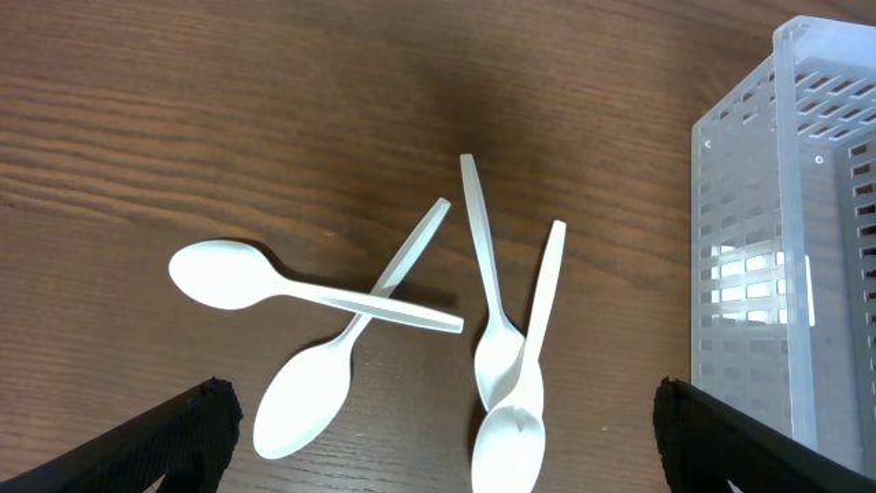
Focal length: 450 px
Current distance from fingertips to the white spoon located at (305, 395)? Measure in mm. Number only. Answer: 160
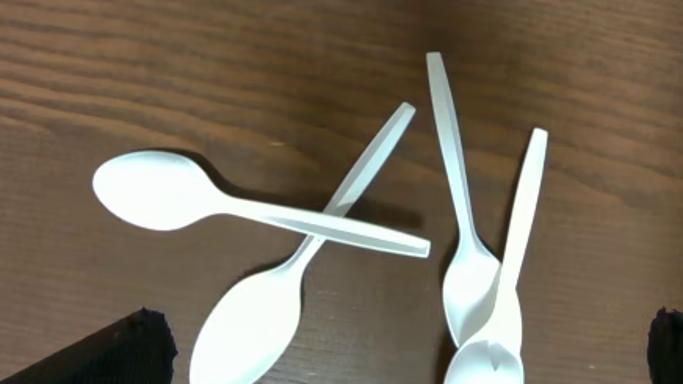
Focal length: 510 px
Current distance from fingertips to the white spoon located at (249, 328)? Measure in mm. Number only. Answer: 160
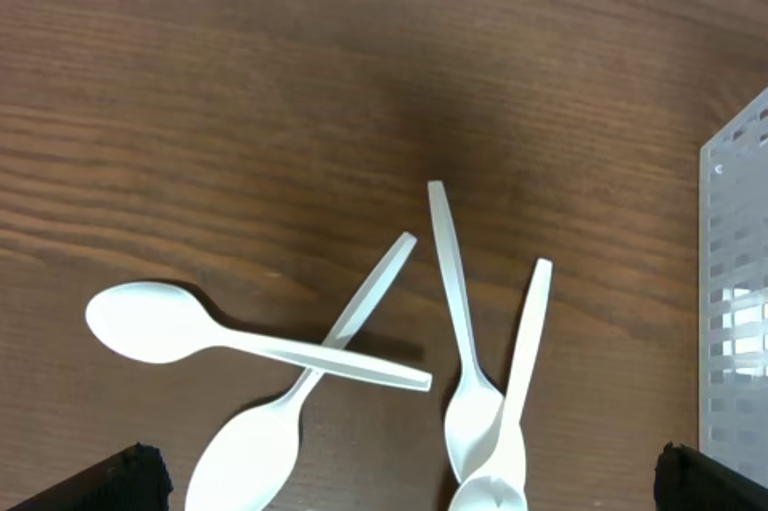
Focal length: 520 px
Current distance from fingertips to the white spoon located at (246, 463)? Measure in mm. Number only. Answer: 160
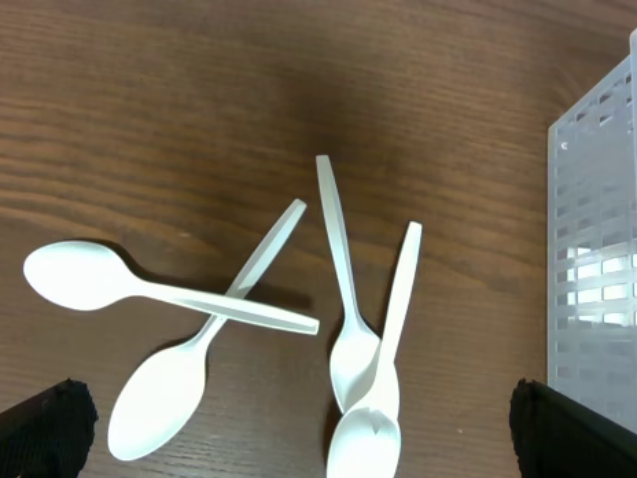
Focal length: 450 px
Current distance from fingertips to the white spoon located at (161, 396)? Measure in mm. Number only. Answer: 160
